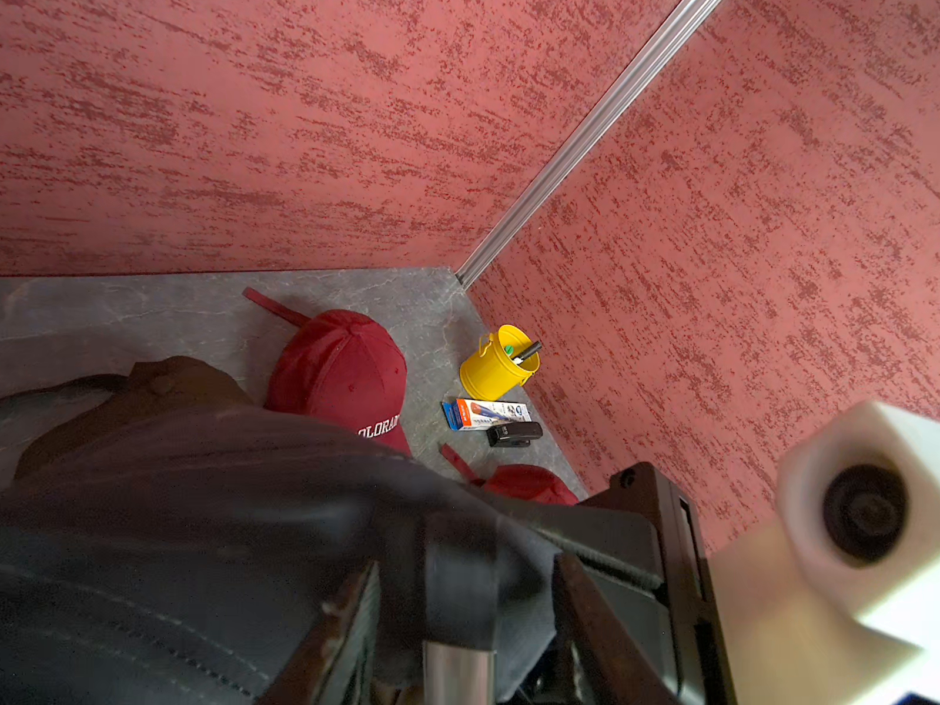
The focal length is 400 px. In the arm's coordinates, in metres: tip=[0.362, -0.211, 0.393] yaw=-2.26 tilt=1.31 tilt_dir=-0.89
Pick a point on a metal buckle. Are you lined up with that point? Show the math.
Metal buckle: pixel (460, 672)
Spot straight below the gripper: (466, 574)
Error right in the image ≈ 0.004 m
Error up in the image ≈ -0.016 m
Image right, in the arm's axes = (cos(yaw), sin(yaw)) = (cos(-2.26), sin(-2.26)) = (-0.636, -0.772)
Image up, in the arm's axes = (-sin(yaw), cos(yaw)) = (0.772, -0.636)
Move = error right × image right + error up × image up = 0.004 × (-0.636, -0.772) + (-0.016) × (0.772, -0.636) = (-0.015, 0.007) m
Goal = tip + move = (0.362, -0.211) + (-0.015, 0.007) = (0.347, -0.204) m
Distance to move = √((-0.015)² + 0.007²) = 0.017 m
Lined up (within 0.02 m)? 0.017 < 0.02, so yes
